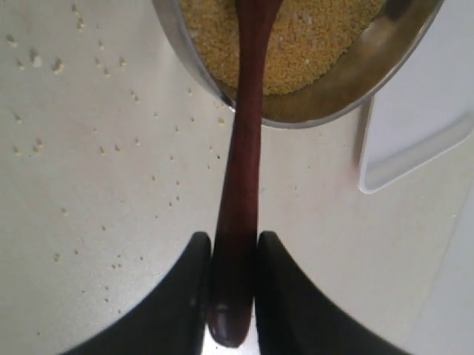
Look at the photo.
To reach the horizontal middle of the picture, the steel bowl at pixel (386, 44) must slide left.
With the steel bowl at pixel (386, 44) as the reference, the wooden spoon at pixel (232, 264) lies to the left in the picture.
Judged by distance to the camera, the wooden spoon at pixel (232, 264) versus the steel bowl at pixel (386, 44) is closer.
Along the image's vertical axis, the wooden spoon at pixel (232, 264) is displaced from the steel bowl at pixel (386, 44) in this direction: down.
